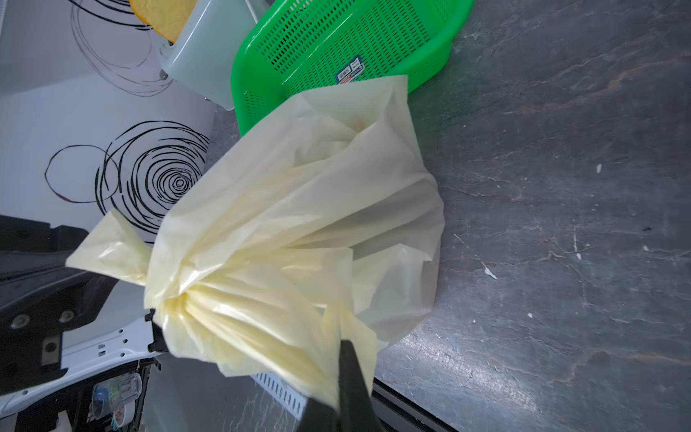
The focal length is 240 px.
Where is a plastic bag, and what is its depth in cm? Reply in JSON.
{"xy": [253, 300], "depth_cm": 10.2}
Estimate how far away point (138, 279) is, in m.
0.13
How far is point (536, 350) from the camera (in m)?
0.27
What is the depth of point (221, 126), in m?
0.63
